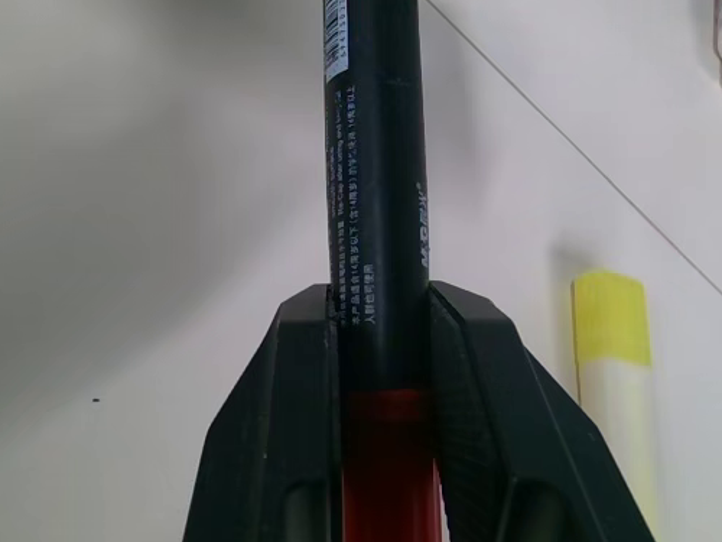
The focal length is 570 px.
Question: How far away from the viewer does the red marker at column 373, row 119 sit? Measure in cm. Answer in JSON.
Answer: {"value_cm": 9.1}

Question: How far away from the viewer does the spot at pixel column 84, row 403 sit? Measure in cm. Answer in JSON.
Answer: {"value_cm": 13.8}

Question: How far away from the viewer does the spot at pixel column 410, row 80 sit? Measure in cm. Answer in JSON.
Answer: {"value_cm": 9.5}

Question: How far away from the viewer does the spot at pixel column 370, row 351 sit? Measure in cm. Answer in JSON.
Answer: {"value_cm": 8.6}

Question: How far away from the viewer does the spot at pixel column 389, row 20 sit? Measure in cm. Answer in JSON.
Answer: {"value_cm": 9.4}

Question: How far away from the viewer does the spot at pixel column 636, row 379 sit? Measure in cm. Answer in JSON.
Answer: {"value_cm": 22.5}

